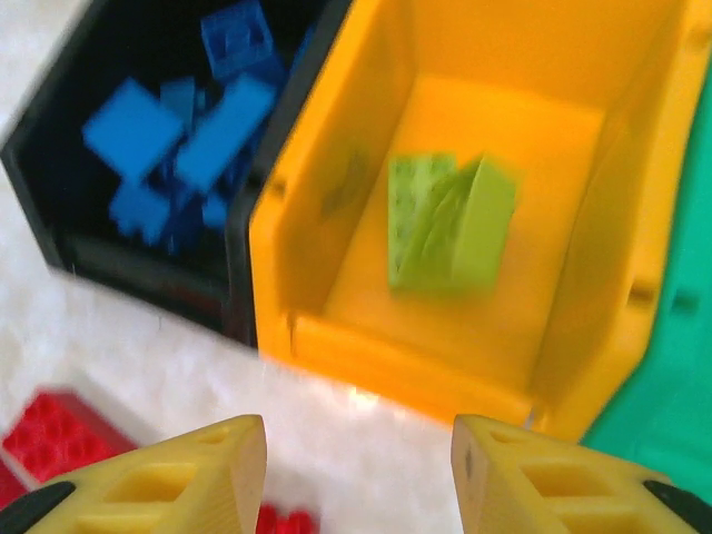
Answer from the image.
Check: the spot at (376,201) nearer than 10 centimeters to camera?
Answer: no
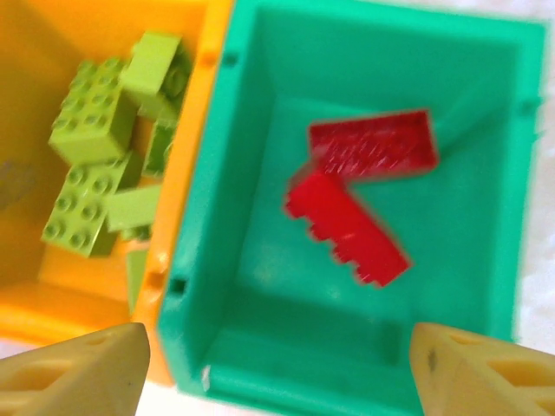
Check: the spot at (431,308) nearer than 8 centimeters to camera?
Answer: no
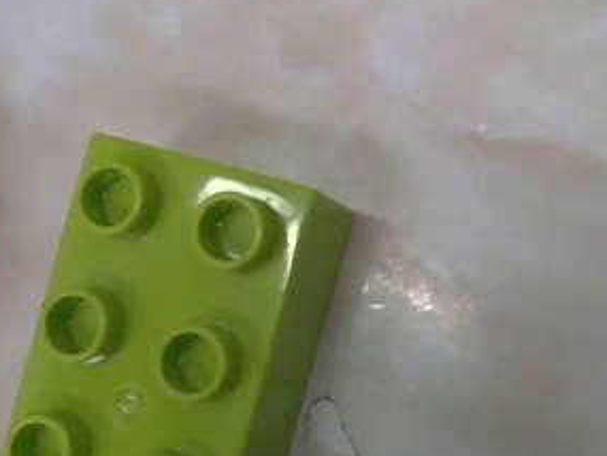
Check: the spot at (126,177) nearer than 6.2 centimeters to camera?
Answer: no
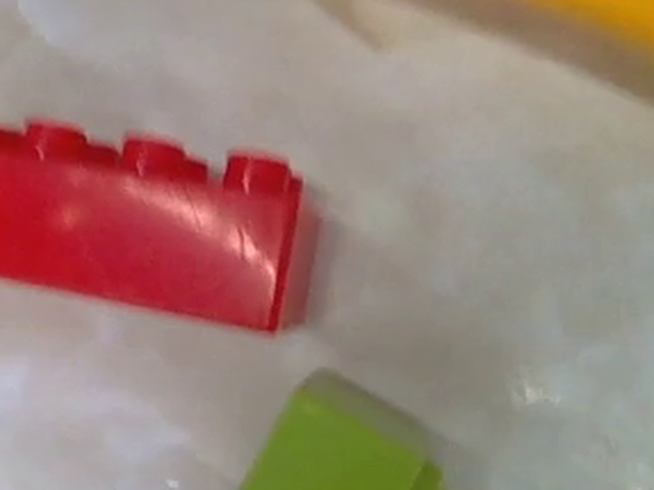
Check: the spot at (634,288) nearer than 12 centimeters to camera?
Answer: no
